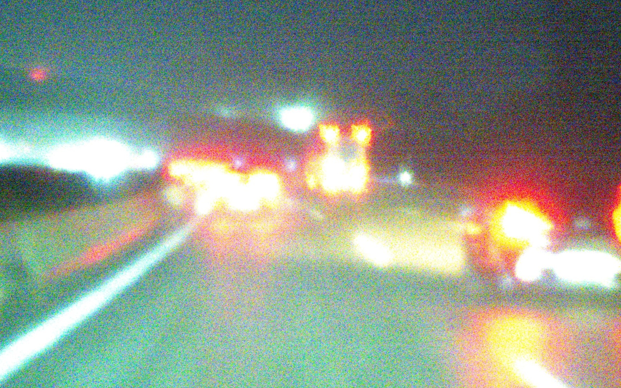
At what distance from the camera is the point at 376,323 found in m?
11.8

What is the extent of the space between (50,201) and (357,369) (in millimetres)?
10917

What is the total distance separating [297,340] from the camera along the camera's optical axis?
10.6m

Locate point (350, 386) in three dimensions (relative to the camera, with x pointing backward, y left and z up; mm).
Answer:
(-8293, -277, -1315)

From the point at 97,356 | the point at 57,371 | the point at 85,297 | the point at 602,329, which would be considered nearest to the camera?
the point at 57,371

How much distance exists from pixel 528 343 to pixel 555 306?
1.84 m

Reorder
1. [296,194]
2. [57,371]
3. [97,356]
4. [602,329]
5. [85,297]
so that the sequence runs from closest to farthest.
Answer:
[57,371], [97,356], [602,329], [85,297], [296,194]

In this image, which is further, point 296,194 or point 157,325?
point 296,194

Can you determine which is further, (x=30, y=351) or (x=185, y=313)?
(x=185, y=313)

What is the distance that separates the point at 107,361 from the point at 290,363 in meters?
1.40

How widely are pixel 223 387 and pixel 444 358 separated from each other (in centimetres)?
228

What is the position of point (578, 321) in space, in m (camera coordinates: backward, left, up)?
(-12.10, -2.69, -1.27)

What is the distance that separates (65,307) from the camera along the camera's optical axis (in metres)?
12.2

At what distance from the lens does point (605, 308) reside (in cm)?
1215

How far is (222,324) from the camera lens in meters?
11.5

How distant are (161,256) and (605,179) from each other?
9.78 meters

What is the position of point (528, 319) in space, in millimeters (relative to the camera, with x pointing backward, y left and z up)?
(-12158, -2197, -1253)

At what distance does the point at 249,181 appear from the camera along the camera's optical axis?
1399 inches

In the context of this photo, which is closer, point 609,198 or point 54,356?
point 54,356

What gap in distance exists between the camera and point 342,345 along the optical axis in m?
10.5

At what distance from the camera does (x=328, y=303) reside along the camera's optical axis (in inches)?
515

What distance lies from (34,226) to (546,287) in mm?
7258

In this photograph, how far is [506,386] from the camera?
8287 millimetres
